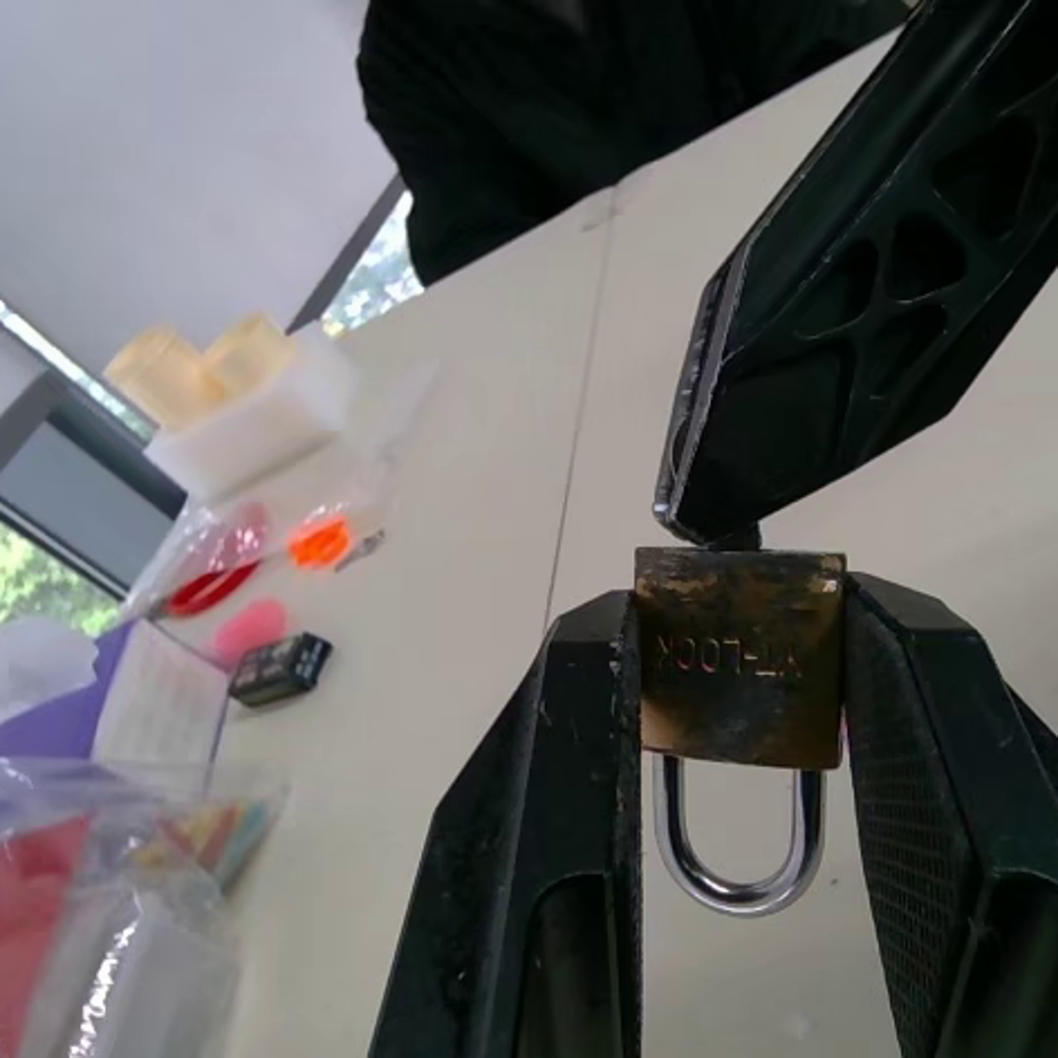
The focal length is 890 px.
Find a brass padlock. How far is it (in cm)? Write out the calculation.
Location: (740, 628)
Endpoints: (735, 761), (740, 553)
Apparent size = √((740 - 735)² + (761 - 553)²) = 208 px
Real size ≈ 2.4 cm
Distance from the camera = focal length · real size / apparent size = 890 · 2.4 / 208 = 10.3 cm
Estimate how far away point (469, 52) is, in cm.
75.8
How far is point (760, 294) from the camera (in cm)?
9.0
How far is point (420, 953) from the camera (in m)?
0.06
